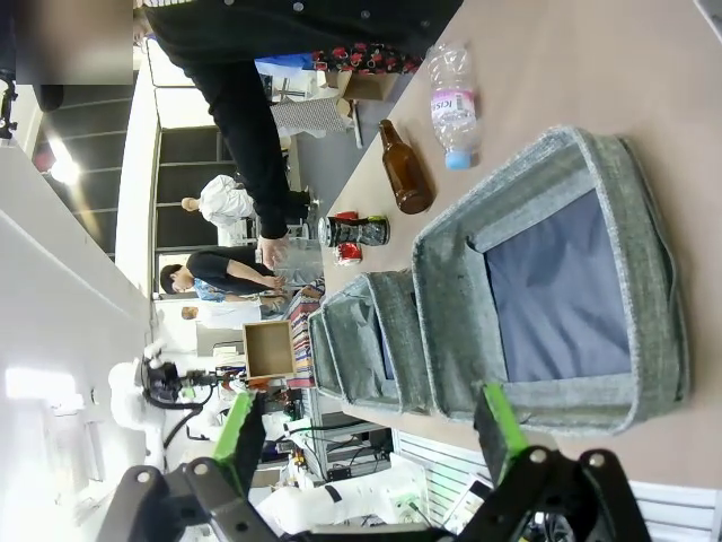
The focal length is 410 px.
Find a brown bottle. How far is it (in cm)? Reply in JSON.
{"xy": [407, 180], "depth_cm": 60.1}
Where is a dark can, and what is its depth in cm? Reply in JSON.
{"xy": [369, 230], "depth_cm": 76.6}
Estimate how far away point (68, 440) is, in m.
2.265
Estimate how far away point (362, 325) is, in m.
0.854
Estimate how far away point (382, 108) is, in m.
2.738
